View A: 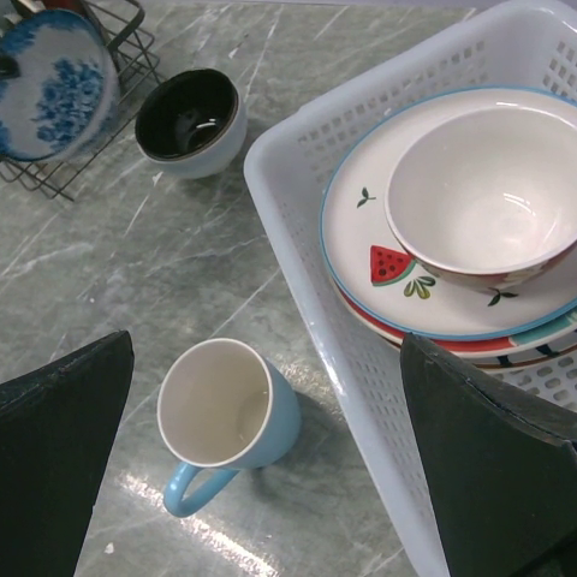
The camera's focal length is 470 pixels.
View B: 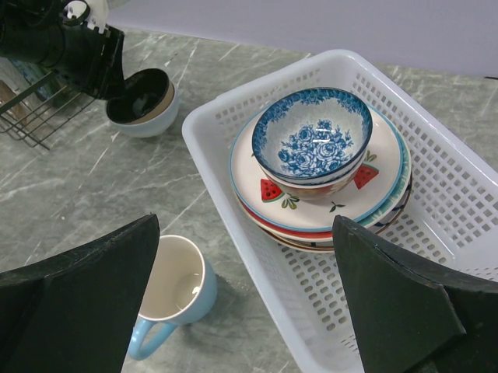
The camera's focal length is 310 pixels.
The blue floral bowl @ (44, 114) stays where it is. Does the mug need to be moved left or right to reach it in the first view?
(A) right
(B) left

(B) left

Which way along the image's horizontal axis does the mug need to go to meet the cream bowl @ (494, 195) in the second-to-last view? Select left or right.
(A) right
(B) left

(A) right

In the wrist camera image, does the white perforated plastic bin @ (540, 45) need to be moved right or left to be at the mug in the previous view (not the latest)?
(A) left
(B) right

(A) left

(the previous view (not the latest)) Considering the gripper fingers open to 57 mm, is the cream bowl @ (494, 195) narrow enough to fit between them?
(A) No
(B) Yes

(A) No

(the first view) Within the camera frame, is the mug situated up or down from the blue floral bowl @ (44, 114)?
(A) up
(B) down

(B) down

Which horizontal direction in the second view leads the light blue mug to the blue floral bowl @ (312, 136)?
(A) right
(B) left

(A) right

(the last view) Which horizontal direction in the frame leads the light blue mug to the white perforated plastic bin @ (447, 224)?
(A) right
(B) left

(A) right

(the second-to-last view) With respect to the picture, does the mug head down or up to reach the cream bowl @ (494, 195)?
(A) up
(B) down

(A) up

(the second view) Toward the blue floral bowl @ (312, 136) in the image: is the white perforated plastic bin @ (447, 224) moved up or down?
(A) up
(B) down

(A) up

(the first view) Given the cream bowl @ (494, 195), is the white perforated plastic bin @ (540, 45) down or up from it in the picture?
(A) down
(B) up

(B) up

